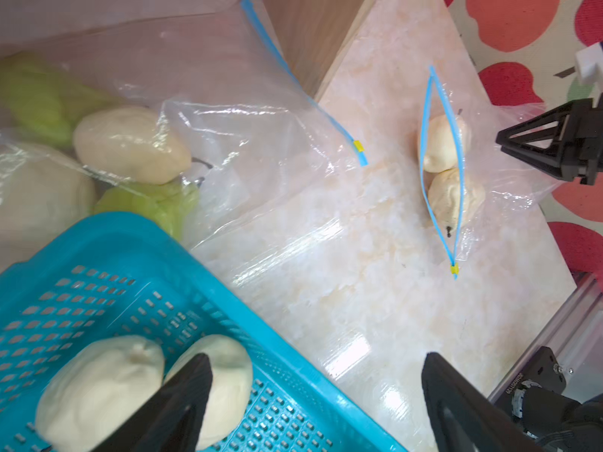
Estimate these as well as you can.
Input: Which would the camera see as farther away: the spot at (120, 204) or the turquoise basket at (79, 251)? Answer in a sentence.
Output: Of the spot at (120, 204) and the turquoise basket at (79, 251), the more remote from the camera is the spot at (120, 204).
